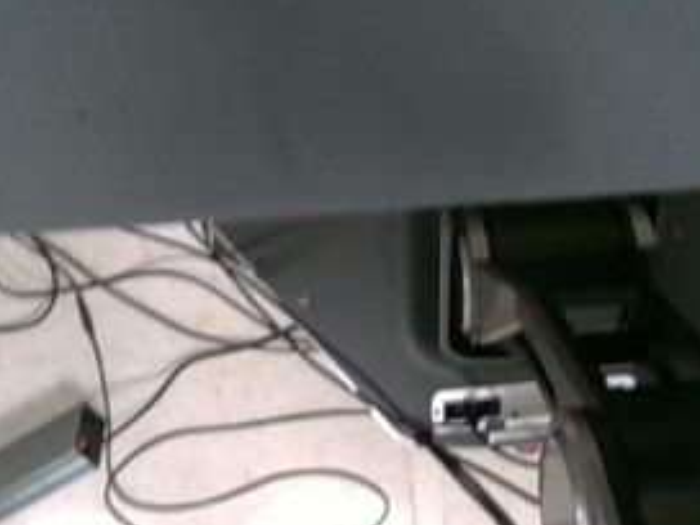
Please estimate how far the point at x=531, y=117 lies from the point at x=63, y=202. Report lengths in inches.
~4.4 inches
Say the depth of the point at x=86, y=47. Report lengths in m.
About 0.221 meters from the camera.
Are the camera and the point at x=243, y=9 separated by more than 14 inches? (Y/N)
N
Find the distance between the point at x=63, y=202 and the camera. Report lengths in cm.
Depth: 24.1 centimeters.
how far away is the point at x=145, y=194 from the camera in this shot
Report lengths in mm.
242 millimeters.
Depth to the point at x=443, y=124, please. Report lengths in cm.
Looks like 23.8 centimeters.
